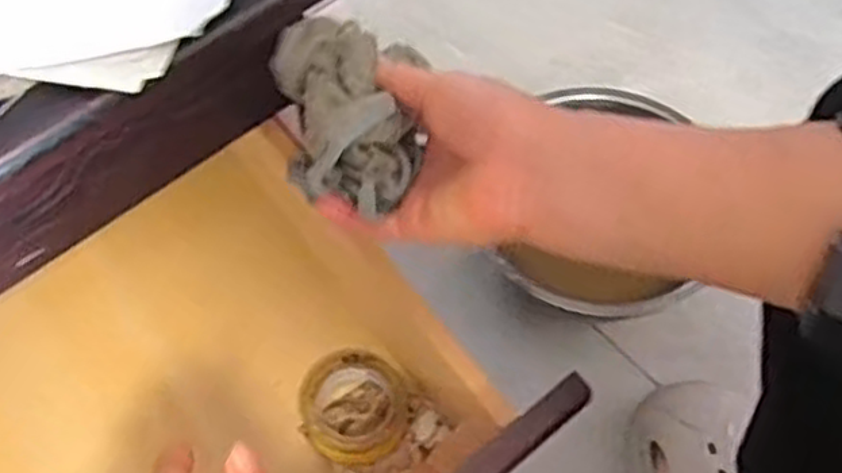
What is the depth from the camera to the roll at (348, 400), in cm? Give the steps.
Edge pixels: (354, 348), (354, 468)
Physical span parallel to the image plane ≈ 6.9 cm
Apparent span = 468 − 348 = 120 px
Focal length ≈ 880 px
Distance from the camera = focal length × physical span / apparent span = 880 × 6.9 / 120 = 50.6 cm
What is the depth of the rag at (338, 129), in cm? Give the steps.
Edge pixels: (352, 19), (352, 209)
Physical span parallel to the image plane ≈ 8.9 cm
Apparent span = 209 − 19 = 190 px
Distance from the camera = focal length × physical span / apparent span = 880 × 8.9 / 190 = 41.2 cm
